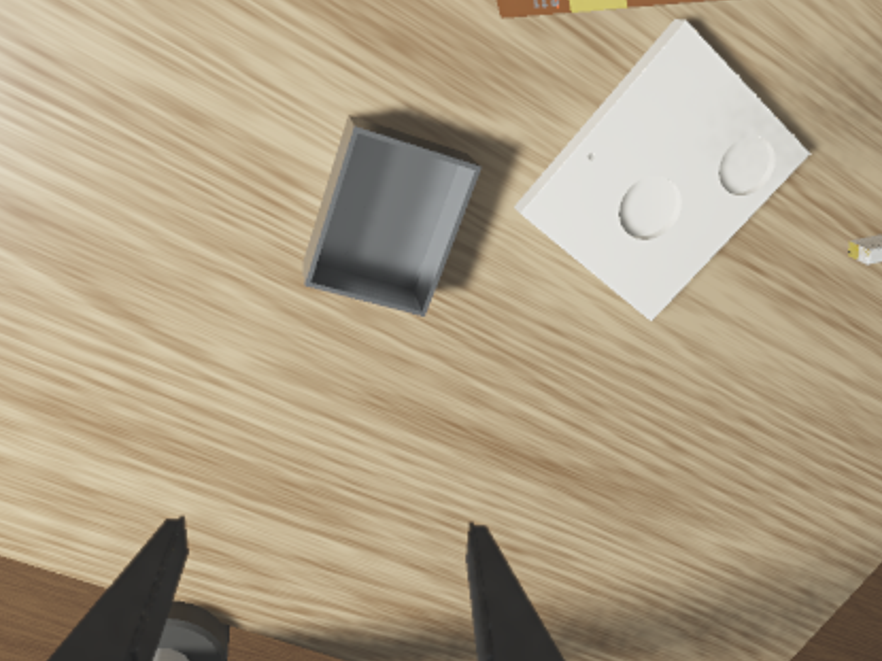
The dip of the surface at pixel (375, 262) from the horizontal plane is 0°.
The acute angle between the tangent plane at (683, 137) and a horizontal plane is 0°.
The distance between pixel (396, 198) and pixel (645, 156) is 15 centimeters.
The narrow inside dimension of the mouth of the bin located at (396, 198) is 7 centimeters.
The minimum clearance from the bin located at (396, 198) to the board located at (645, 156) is 4 centimeters.
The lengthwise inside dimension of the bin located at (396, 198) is 8 centimeters.
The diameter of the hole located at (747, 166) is 4 centimeters.
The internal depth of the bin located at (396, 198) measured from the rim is 3 centimeters.
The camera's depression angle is 62°.
